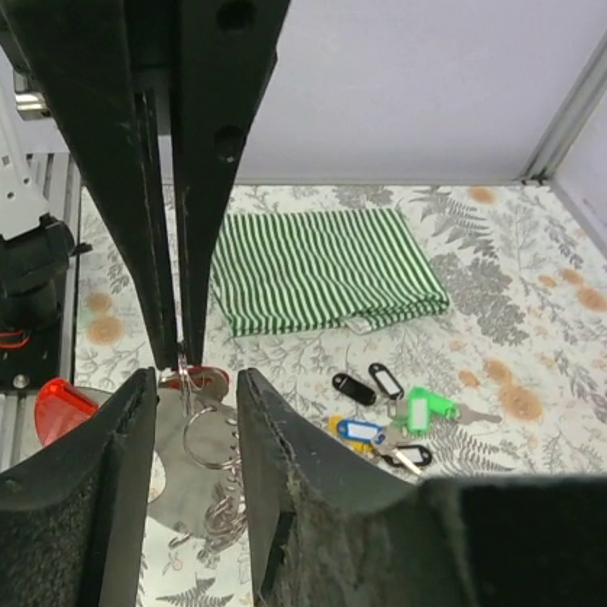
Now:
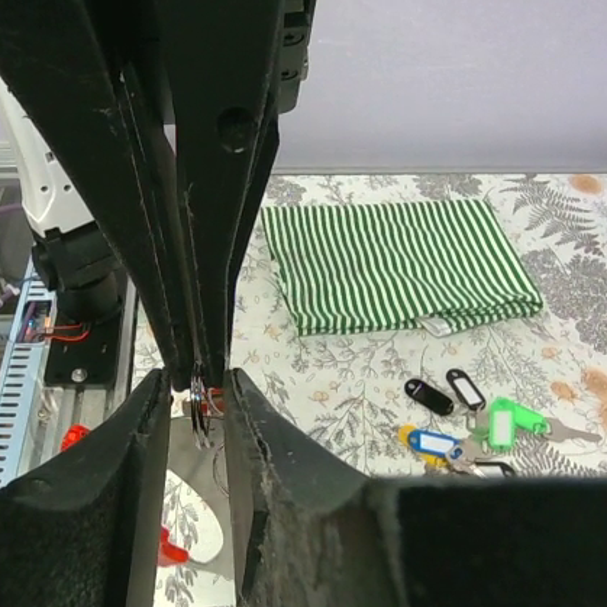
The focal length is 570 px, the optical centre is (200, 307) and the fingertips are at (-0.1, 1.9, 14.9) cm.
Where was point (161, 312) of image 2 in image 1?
[154, 297]
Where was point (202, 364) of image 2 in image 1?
[184, 343]
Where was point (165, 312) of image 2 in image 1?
[157, 297]
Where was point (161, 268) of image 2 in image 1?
[156, 259]
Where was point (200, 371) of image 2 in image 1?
[184, 349]
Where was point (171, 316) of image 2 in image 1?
[161, 301]
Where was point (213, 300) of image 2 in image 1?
[198, 289]
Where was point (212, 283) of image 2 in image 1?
[198, 273]
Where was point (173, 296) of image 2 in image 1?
[162, 283]
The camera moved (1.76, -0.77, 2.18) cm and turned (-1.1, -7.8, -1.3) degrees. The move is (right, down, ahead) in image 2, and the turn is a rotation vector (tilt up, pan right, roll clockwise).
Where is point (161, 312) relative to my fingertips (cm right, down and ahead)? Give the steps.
Match in image 1: (154, 297)
Lens distortion: small
Corrected for the turn = (154, 297) rotated by (1.1, 7.8, 1.3) degrees = (232, 286)
Shift in x = 232 - 161 = 71 px
Pixels from centre = 232 - 200 = 32 px
Depth = (focal length * move right - pixels from centre * move ahead) / shift = (570 * 1.76 - 32 * 2.18) / 71 = (1003.2 - 69.76) / 71 = 933.44 / 71 = 13.1 cm
Right of the camera = (x - centre x) * depth / focal length = (161 - 200) * 13.1 / 570 = -0.9 cm
Down from the camera = (y - centre y) * depth / focal length = (312 - 307) * 13.1 / 570 = 0.1 cm
From the fingertips = (right, down, depth) - fingertips = (-0.9, 0.1, 13.1) - (-0.1, 1.9, 14.9) = (-0.8, -1.8, -1.8) cm
Is that point where the fingertips would close? no
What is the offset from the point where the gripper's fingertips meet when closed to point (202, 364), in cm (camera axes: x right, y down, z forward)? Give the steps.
Match in image 1: (184, 343)
Lens distortion: small
Corrected for the turn = (184, 343) rotated by (1.1, 7.8, 1.3) degrees = (261, 333)
Shift in x = 261 - 202 = 59 px
Pixels from centre = 261 - 200 = 61 px
Depth = (focal length * move right - pixels from centre * move ahead) / shift = (570 * 1.76 - 61 * 2.18) / 59 = (1003.2 - 132.98) / 59 = 870.22 / 59 = 14.7 cm
Right of the camera = (x - centre x) * depth / focal length = (202 - 200) * 14.7 / 570 = 0.1 cm
Down from the camera = (y - centre y) * depth / focal length = (364 - 307) * 14.7 / 570 = 1.5 cm
From the fingertips = (right, down, depth) - fingertips = (0.1, 1.5, 14.7) - (-0.1, 1.9, 14.9) = (0.2, -0.4, -0.2) cm
Is that point where the fingertips would close? yes
